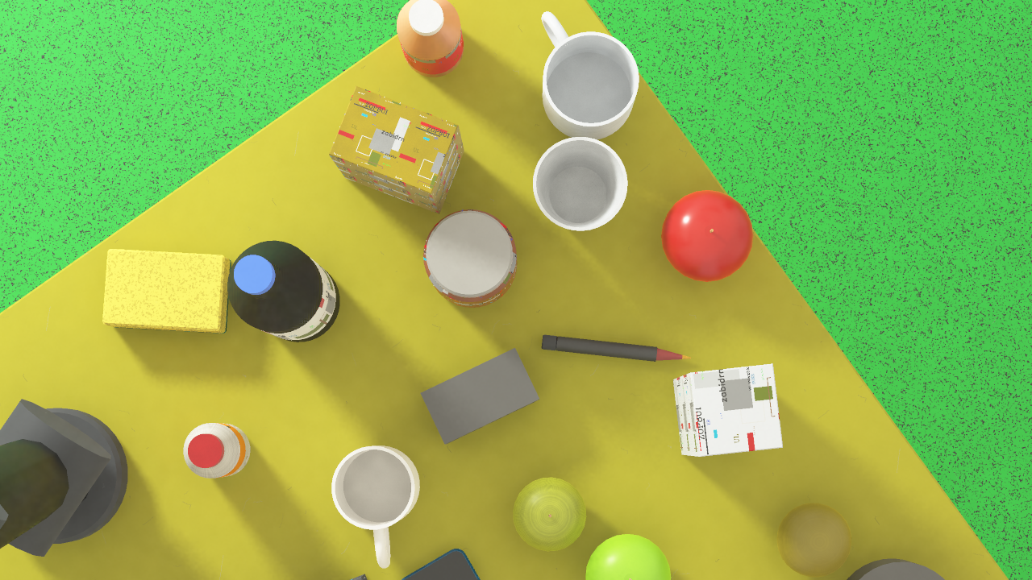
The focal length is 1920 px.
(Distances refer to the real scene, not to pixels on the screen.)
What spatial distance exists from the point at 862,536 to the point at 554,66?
0.52 metres

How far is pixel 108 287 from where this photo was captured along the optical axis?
1.75m

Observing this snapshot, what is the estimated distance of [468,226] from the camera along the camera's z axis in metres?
1.69

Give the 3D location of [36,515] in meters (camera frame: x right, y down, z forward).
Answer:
(-0.372, 0.175, 1.494)

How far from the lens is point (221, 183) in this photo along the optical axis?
1798mm

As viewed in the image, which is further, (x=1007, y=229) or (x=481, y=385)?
(x=1007, y=229)

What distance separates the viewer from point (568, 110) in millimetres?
1797

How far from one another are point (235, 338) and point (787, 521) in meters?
0.53

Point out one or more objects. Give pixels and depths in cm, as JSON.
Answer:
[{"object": "mug", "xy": [376, 492], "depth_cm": 177.1}, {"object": "cup", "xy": [580, 184], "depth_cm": 179.2}]

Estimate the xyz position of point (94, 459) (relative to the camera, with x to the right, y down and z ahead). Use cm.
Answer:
(-36.1, 14.6, 164.9)

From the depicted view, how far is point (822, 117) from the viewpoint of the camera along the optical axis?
2.59 m

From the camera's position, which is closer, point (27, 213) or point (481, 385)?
point (481, 385)

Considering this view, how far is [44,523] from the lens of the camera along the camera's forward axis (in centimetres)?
164.0

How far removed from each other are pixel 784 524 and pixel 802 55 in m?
1.03

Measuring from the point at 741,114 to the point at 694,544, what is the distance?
0.96 metres

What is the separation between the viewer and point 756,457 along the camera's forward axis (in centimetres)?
177.5

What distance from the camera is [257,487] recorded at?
177.6 cm
